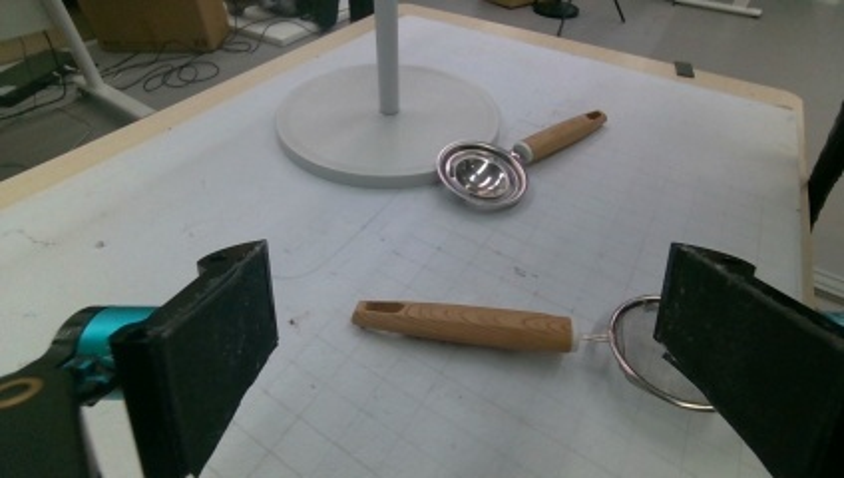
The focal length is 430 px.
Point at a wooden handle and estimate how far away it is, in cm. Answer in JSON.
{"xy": [460, 323], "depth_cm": 23.1}
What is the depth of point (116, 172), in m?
0.349
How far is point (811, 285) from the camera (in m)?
0.286
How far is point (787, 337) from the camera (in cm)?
6.4
